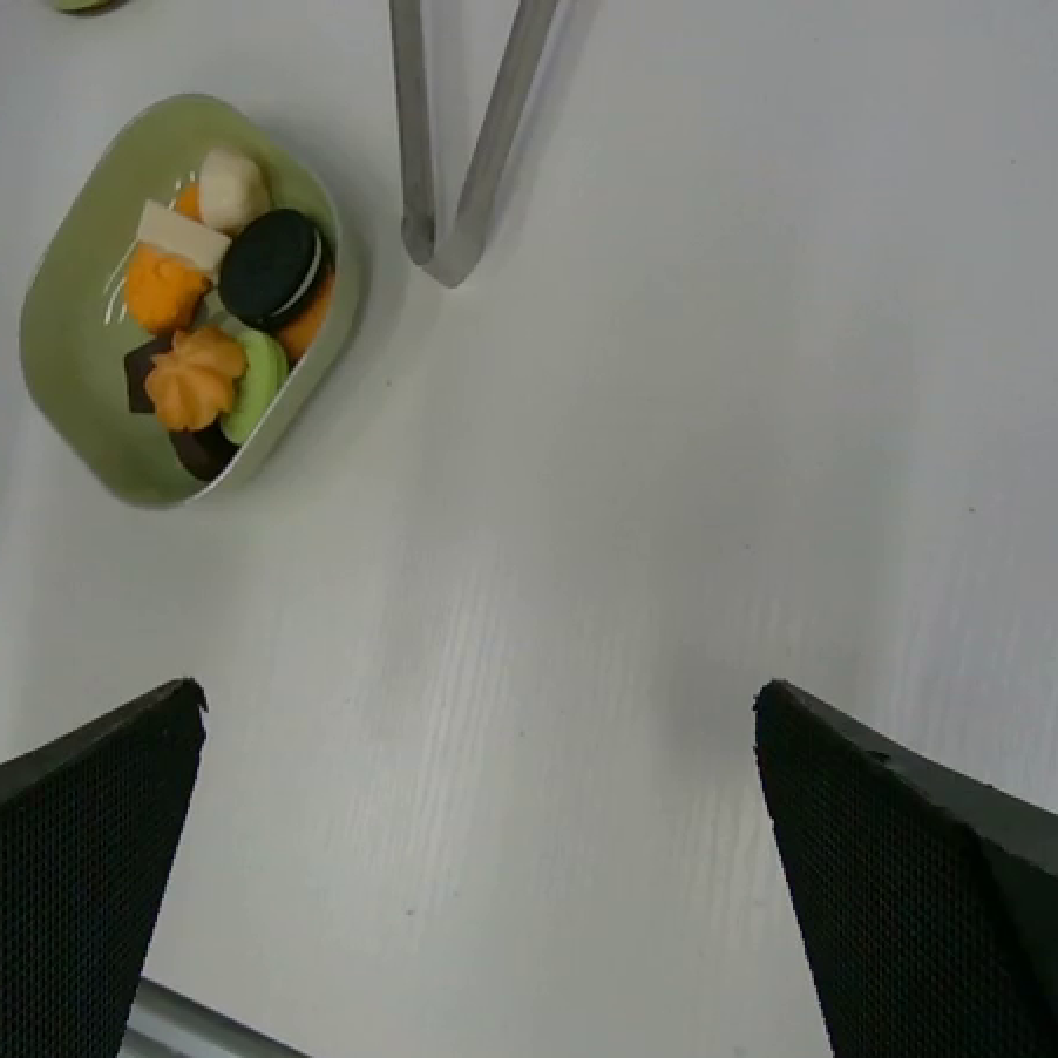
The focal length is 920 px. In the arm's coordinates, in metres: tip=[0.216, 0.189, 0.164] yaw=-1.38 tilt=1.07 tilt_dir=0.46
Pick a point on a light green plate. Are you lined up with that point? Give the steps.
Light green plate: pixel (80, 329)
Going straight down, the gripper lands at: (691, 694)
Error right in the image: about -0.256 m
Error up in the image: about 0.155 m
Image right, in the arm's axes = (cos(yaw), sin(yaw)) = (cos(-1.38), sin(-1.38)) = (0.190, -0.982)
Image up, in the arm's axes = (-sin(yaw), cos(yaw)) = (0.982, 0.190)
Move = error right * image right + error up * image up = -0.256 * (0.190, -0.982) + 0.155 * (0.982, 0.190) = (0.104, 0.281) m
Target = tip + move = (0.216, 0.189) + (0.104, 0.281) = (0.320, 0.470) m
Distance to move = sqrt(0.104^2 + 0.281^2) = 0.300 m
Lined up (within 0.02 m)? 0.300 >= 0.02, so no
